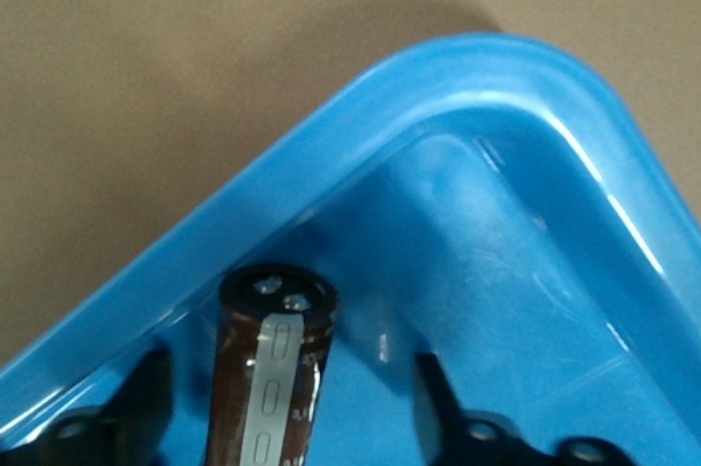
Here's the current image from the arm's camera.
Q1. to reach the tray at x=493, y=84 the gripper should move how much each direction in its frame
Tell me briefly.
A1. Go 4.1 centimeters to the right, 8.8 centimeters up and 6.3 centimeters back.

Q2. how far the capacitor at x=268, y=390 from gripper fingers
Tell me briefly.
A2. I'd put it at 4.8 centimeters.

